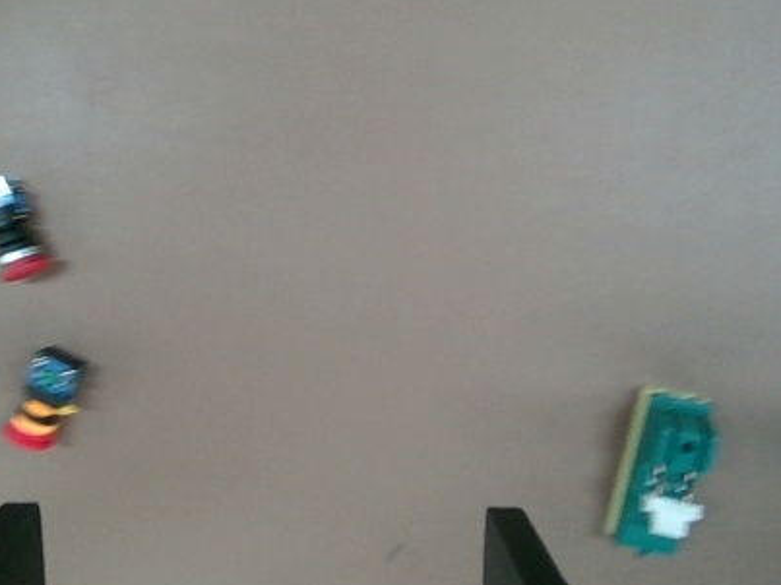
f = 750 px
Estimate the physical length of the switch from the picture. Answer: 12.4 cm
